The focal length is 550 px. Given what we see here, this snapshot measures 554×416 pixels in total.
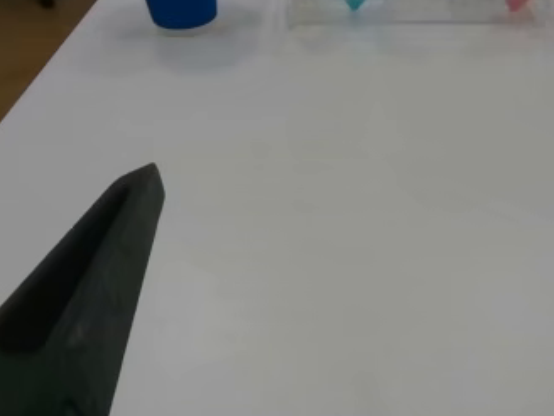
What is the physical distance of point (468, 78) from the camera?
42.3 cm

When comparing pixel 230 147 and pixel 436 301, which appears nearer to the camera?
pixel 436 301

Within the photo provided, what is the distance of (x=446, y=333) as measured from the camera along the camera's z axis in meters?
0.257

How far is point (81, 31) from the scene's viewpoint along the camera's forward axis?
1.700 feet

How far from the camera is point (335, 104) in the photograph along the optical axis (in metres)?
0.408

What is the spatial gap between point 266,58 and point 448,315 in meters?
0.284

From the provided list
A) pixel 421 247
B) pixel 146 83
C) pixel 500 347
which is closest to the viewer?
pixel 500 347

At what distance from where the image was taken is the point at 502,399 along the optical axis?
23.1cm

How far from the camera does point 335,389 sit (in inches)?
9.55

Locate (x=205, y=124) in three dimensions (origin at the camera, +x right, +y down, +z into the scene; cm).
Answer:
(-5.0, -6.0, 39.9)

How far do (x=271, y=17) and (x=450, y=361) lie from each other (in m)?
0.380

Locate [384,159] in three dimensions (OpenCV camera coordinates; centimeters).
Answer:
(7.2, -3.2, 35.6)

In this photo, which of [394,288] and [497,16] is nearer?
[394,288]

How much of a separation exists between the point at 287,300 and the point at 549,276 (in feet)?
0.457

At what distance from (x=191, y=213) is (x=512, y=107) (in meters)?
0.245

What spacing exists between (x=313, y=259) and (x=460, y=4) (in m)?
0.333

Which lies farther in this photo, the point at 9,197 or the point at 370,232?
the point at 9,197

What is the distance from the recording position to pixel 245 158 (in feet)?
1.207

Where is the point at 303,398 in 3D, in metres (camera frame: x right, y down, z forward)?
(0.012, 0.084, 0.241)

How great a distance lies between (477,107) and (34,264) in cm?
31.0

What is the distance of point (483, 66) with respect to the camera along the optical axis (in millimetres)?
435

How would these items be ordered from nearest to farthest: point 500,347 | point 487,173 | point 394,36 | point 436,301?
point 500,347 < point 436,301 < point 487,173 < point 394,36

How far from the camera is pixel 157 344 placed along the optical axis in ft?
0.881
